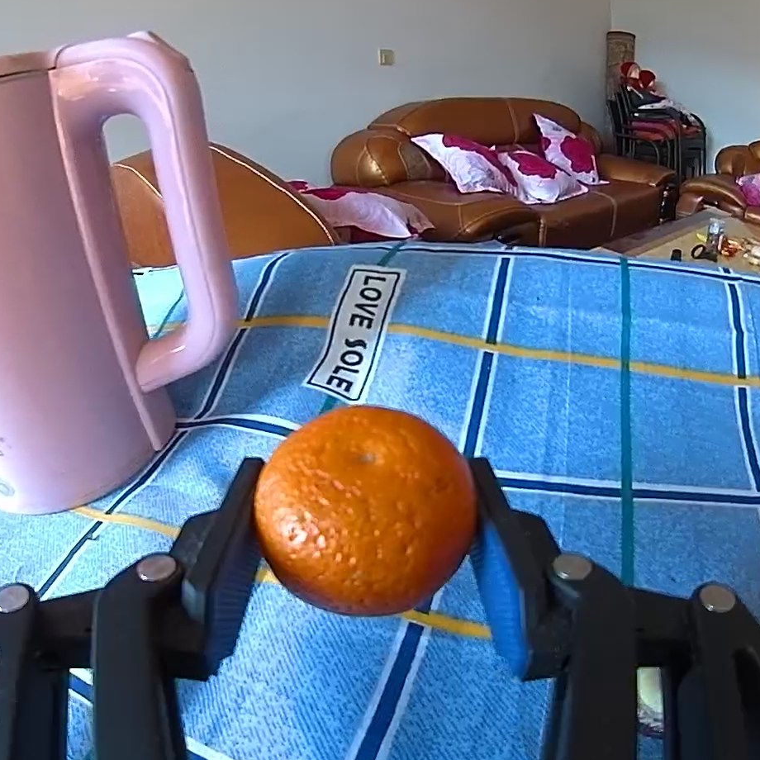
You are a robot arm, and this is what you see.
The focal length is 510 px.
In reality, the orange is 4.3 cm wide.
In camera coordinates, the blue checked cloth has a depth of 22.7 cm.
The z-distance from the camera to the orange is 8.7 cm.
